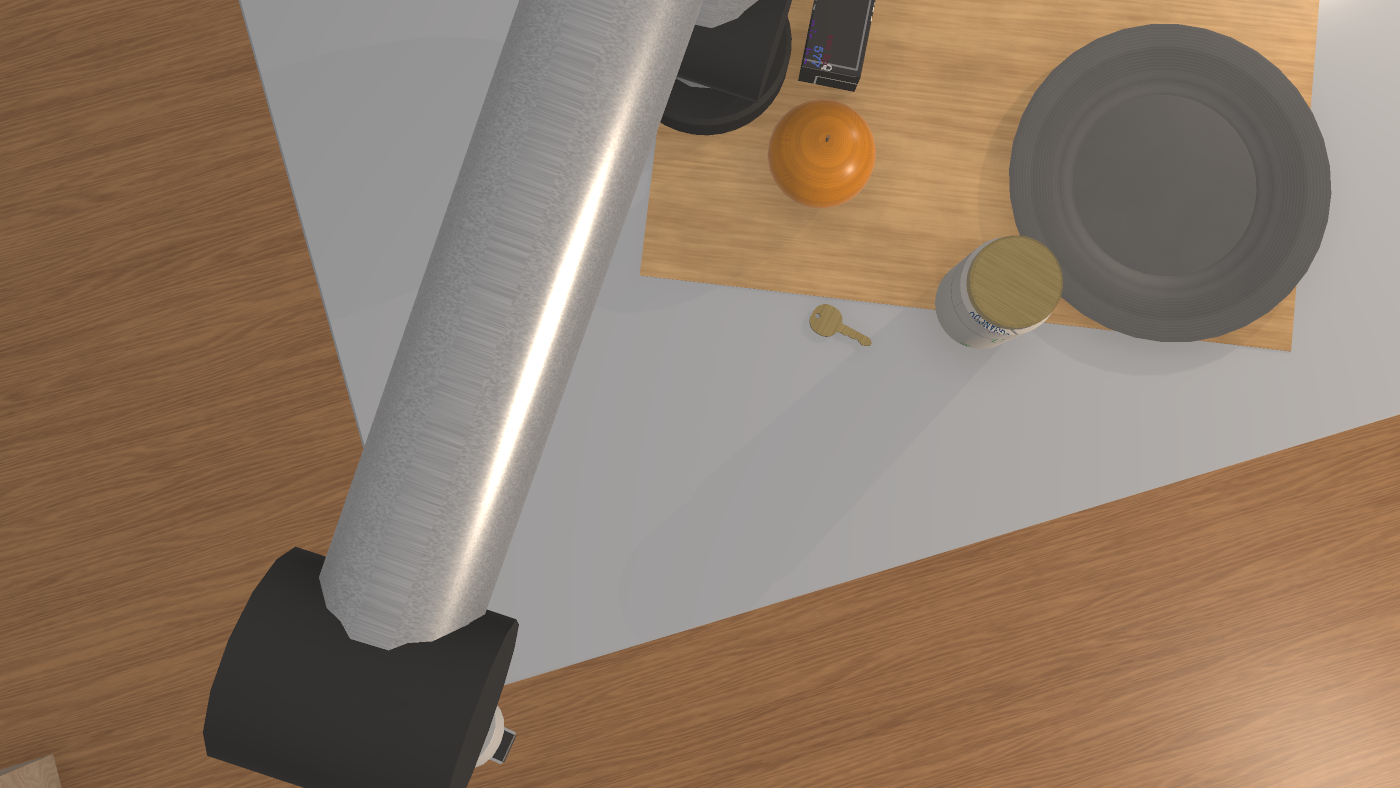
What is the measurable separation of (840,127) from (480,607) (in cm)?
49.6

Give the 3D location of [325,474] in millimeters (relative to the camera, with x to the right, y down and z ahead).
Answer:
(-522, 112, 1730)

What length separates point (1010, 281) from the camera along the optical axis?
0.865m

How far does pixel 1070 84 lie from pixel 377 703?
0.727 metres

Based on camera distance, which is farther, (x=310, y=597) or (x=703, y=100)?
(x=703, y=100)

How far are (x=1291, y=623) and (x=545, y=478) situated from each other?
4.070 ft

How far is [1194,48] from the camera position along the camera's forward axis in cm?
98.4

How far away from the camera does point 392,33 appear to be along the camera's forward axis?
992mm

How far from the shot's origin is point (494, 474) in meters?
0.547

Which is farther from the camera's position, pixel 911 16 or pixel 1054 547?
pixel 1054 547

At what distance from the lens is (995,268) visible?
866 millimetres

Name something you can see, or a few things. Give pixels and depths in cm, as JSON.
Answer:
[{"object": "plate", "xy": [1171, 181], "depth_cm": 98.5}]

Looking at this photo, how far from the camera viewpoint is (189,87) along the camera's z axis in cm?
176.8

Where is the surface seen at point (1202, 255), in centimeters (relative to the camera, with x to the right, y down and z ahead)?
(39.7, -10.9, 98.1)

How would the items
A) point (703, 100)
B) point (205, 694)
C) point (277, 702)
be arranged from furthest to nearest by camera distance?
point (205, 694) > point (703, 100) > point (277, 702)

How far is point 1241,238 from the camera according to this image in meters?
0.982

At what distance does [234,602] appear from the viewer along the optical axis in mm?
1716

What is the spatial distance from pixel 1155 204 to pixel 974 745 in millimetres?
967
